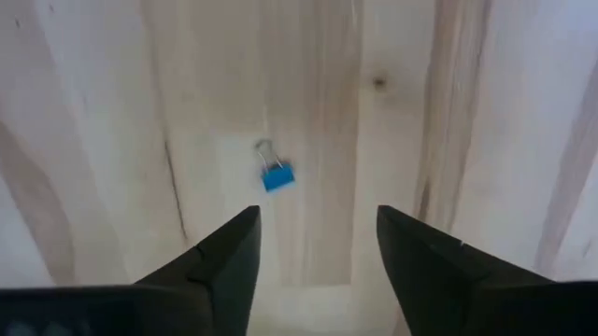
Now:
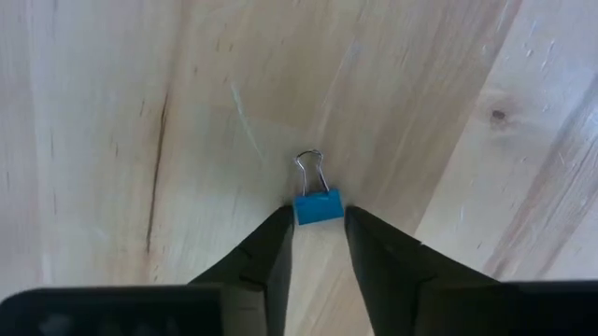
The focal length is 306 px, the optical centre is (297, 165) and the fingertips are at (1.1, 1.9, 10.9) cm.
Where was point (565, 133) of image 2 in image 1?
[430, 84]
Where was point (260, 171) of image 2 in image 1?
[237, 162]
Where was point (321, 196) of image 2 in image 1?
[279, 167]
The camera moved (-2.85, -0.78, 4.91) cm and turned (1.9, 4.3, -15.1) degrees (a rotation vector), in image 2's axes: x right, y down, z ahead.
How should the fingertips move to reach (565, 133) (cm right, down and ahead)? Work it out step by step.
In image 1: (430, 84)
Lens distortion: small
Corrected for the turn = (430, 84) rotated by (-1.9, -4.3, 15.1) degrees = (417, 130)
Parallax in x = 417 - 565 = -148 px
Pixels from centre = 417 - 297 = 120 px
Depth = (focal length · move right - pixels from centre · move ahead) / parallax = (306 · (-2.85) - 120 · 4.91) / (-148) = (-872.1 - 589.2) / (-148) = -1461.3 / (-148) = 9.9 cm
Right of the camera ≈ 8.8 cm
Down from the camera ≈ -1.1 cm
Offset = (right, down, depth) - fingertips = (8.8, -1.1, 9.9) - (1.1, 1.9, 10.9) = (7.7, -3.0, -1.0) cm
Would the fingertips close on that exact spot? no
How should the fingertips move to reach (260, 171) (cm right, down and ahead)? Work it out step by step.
In image 1: (237, 162)
Lens distortion: small
Corrected for the turn = (237, 162) rotated by (-1.9, -4.3, 15.1) degrees = (215, 153)
Parallax in x = 215 - 260 = -45 px
Pixels from centre = 215 - 297 = -82 px
Depth = (focal length · move right - pixels from centre · move ahead) / parallax = (306 · (-2.85) - (-82) · 4.91) / (-45) = (-872.1 - (-402.62)) / (-45) = -469.48 / (-45) = 10.4 cm
Right of the camera = (x - centre x) · depth / focal length = (260 - 297) · 10.4 / 306 = -1.3 cm
Down from the camera = (y - centre y) · depth / focal length = (171 - 165) · 10.4 / 306 = 0.2 cm
Offset = (right, down, depth) - fingertips = (-1.3, 0.2, 10.4) - (1.1, 1.9, 10.9) = (-2.4, -1.7, -0.5) cm
Would the fingertips close on that exact spot? maybe
